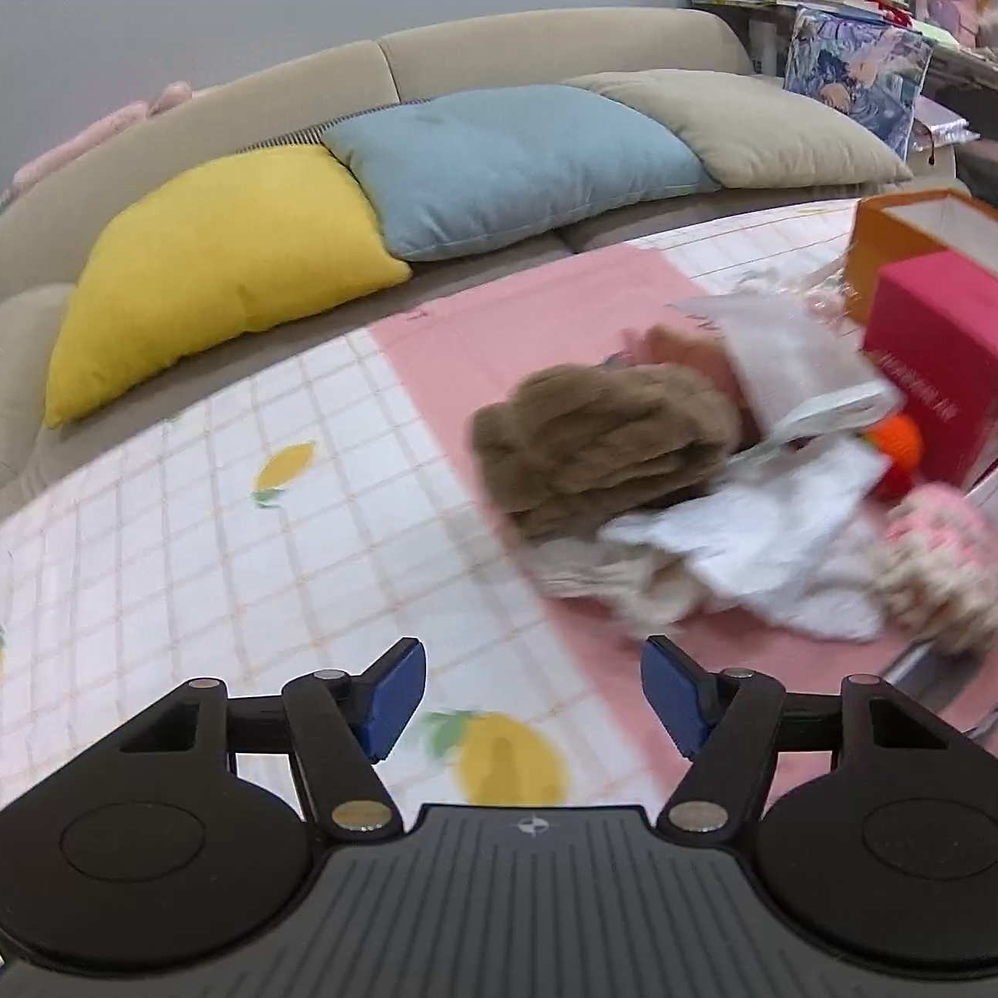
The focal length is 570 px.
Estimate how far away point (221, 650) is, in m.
0.304
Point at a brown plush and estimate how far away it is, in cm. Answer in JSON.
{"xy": [583, 445], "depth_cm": 25.4}
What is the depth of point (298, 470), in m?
0.394
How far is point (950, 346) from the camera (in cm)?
26.5
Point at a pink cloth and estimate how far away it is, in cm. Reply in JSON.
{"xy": [459, 351], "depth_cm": 46.1}
